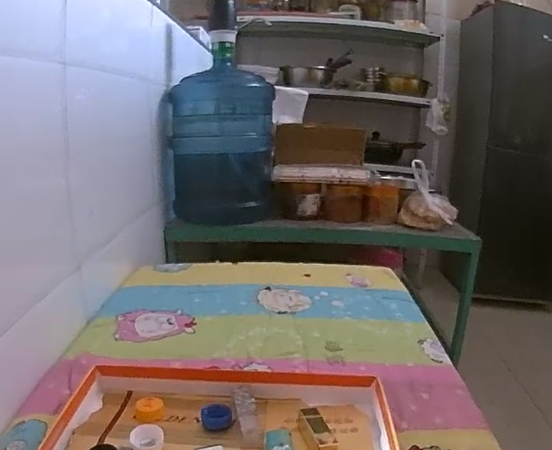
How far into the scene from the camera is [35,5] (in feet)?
1.56

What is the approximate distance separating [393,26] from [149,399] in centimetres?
206.9

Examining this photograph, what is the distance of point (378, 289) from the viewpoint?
776mm

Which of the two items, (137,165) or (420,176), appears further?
(420,176)

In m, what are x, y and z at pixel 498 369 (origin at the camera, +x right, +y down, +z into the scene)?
(0.821, 0.483, 1.502)

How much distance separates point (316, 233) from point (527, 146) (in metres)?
1.37

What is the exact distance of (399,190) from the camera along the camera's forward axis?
1.22 m

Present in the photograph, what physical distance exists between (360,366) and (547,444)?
1.00 m

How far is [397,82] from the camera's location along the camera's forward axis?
2.09 m

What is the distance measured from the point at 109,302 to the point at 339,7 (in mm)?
2090

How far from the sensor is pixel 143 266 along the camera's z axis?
951 mm

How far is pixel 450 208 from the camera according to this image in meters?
1.21

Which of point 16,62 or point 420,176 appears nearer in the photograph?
point 16,62

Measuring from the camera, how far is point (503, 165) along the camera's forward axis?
6.368ft

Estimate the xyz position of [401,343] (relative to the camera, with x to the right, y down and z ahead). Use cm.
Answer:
(16.7, 15.1, 58.3)

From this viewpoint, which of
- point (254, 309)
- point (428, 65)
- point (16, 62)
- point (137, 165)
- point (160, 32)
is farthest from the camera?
point (428, 65)

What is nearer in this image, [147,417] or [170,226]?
[147,417]

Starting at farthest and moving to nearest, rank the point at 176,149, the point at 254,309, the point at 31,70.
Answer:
the point at 176,149 → the point at 254,309 → the point at 31,70

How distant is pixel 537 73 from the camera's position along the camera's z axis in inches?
71.68

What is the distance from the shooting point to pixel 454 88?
2.16 meters

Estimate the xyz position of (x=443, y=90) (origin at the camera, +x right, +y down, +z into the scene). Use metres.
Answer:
(0.777, -0.680, 2.068)

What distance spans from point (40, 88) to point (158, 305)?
0.37 meters

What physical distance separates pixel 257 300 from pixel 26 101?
44.2 centimetres
